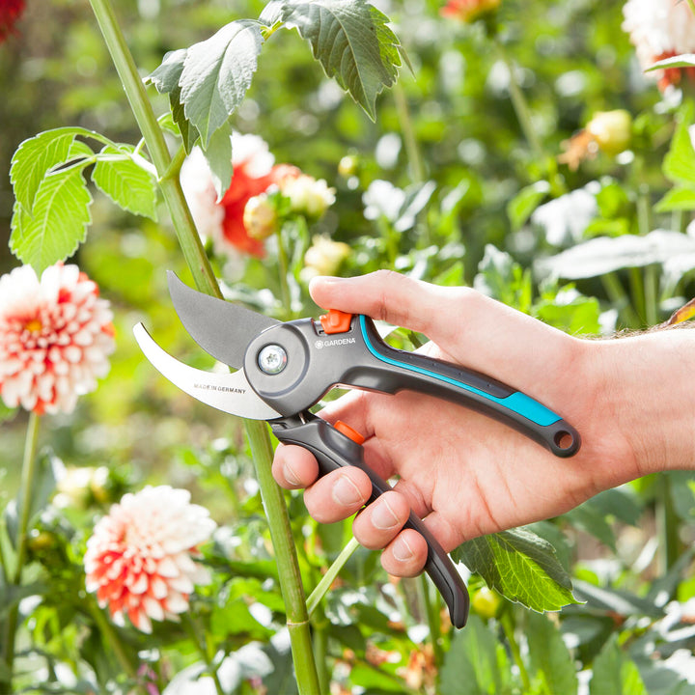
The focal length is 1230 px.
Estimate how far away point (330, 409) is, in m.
0.629
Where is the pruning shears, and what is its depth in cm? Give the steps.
Pixel: (326, 365)
Edge pixels: (137, 326), (569, 454)
Apparent size = √((569 − 137)² + (454 − 326)²) = 451 px
Real size ≈ 20.5 cm
Distance = focal length × real size ÷ apparent size = 1230 × 20.5 ÷ 451 = 55.9 cm
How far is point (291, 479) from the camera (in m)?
0.557
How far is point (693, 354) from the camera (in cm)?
59.2
